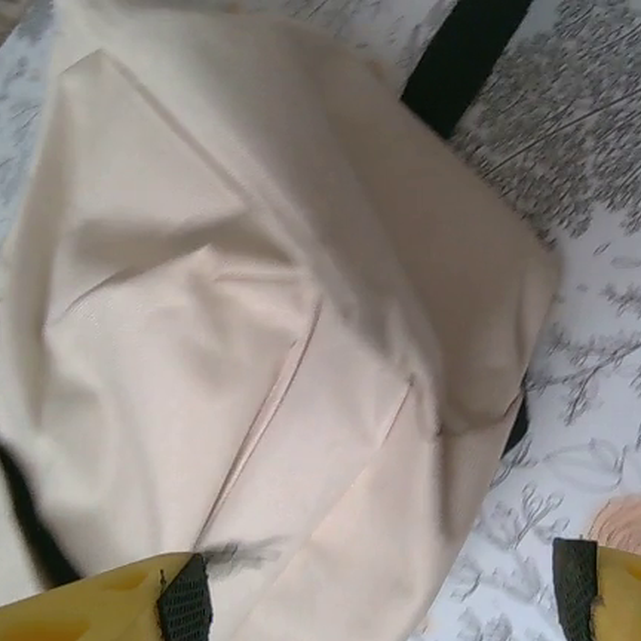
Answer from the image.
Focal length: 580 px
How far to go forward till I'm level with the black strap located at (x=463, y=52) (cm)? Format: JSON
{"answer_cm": 18.6}

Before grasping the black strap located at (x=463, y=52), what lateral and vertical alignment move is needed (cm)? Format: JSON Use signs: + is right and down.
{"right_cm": 3.4, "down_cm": -8.4}

